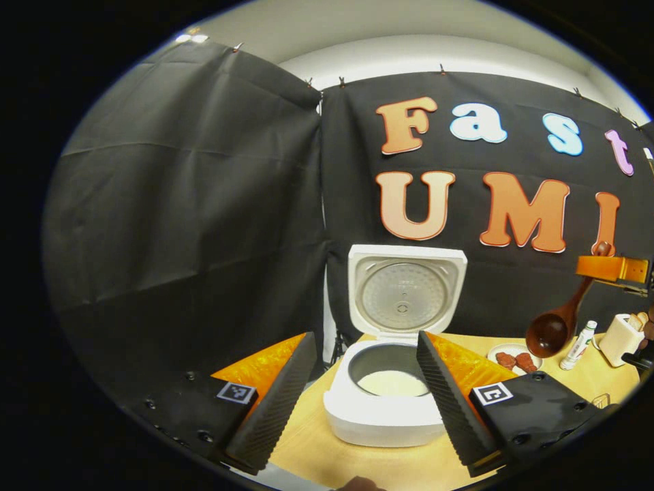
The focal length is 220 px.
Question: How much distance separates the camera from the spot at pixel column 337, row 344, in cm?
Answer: 122.7 centimetres

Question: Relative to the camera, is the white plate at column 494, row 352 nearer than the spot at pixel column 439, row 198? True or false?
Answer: true

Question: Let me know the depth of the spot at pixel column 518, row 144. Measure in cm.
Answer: 50.8 centimetres

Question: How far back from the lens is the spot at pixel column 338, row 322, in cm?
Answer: 118.0 centimetres

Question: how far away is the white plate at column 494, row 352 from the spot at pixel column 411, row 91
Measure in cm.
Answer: 130.6 centimetres

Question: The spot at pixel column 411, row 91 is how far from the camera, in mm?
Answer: 745 millimetres

